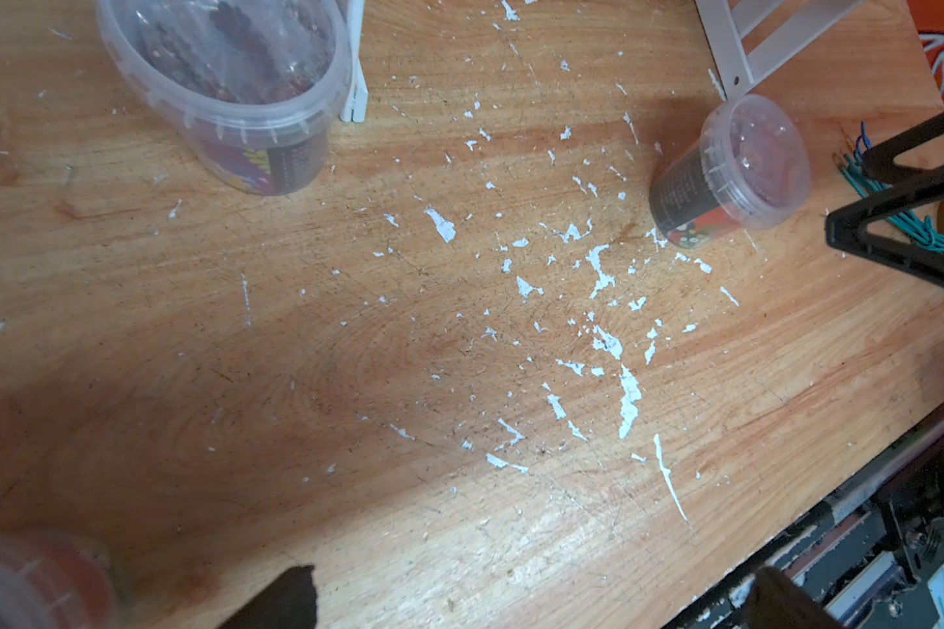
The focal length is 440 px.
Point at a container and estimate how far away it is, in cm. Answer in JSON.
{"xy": [737, 181], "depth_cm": 22.7}
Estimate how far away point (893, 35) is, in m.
0.479
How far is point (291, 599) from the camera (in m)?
0.088
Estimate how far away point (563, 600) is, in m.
0.218
